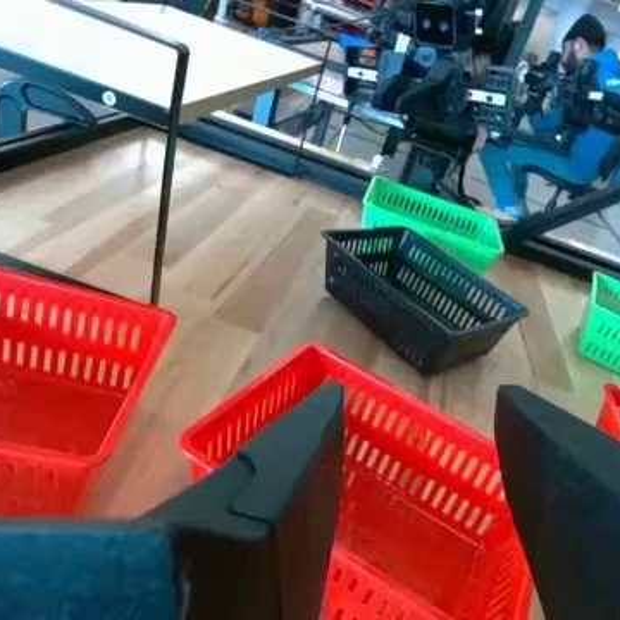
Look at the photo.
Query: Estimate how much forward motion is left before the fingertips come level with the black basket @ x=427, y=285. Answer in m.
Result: About 0.425 m.
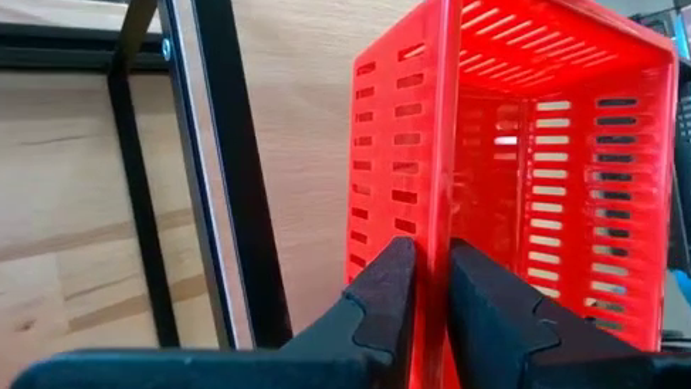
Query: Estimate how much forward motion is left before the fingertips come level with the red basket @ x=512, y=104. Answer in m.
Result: About 0.094 m.
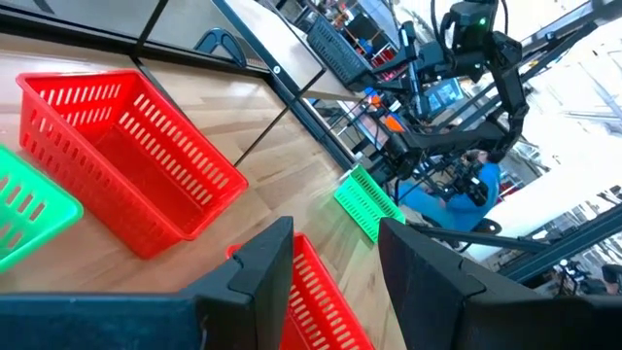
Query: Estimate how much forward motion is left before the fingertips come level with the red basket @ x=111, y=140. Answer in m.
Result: About 0.190 m.
